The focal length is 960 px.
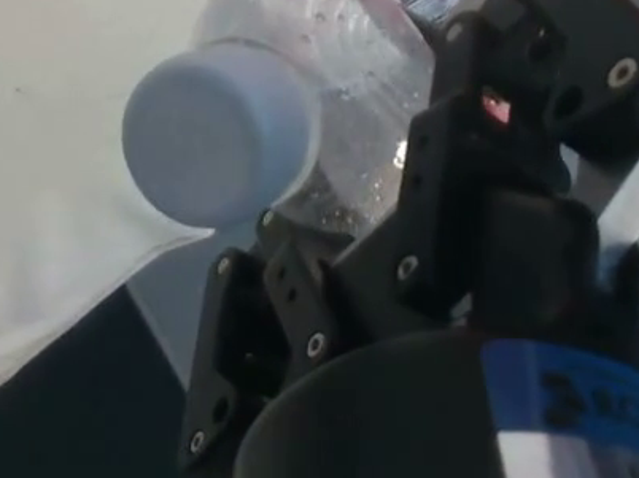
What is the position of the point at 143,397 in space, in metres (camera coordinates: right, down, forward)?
(-0.238, 0.216, 1.308)

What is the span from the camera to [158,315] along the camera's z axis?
1391mm

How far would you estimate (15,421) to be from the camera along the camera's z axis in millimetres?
1162

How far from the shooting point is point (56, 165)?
597 mm

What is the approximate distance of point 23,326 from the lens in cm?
82.2

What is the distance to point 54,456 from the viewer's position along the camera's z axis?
46.91 inches

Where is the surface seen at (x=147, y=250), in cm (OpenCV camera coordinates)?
(-14.9, 1.0, 83.0)

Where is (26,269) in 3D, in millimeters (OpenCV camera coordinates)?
(-220, 23, 716)

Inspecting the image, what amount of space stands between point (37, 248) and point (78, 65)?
22.3cm

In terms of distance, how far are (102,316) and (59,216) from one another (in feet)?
2.153

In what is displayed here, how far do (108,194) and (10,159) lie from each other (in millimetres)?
133

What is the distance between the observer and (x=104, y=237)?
75.0cm

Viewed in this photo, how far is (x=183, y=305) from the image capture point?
1376 millimetres

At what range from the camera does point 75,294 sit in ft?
2.723

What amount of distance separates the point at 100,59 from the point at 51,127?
0.196ft

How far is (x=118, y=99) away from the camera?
56.8 centimetres
